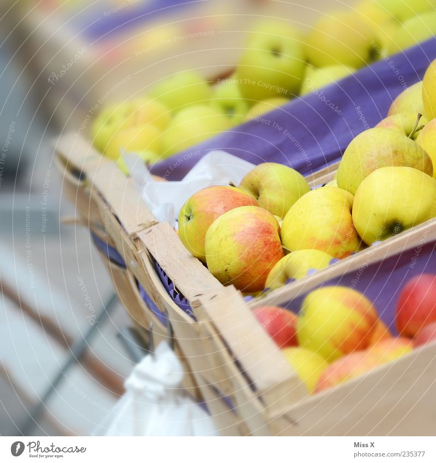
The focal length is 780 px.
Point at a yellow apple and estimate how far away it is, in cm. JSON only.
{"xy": [379, 156], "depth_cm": 69.6}
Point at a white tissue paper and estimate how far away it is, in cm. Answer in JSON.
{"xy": [191, 182], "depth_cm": 84.0}
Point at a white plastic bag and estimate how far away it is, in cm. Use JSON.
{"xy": [156, 402], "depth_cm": 67.2}
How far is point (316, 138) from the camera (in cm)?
88.7
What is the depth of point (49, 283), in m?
0.717
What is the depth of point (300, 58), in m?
0.893
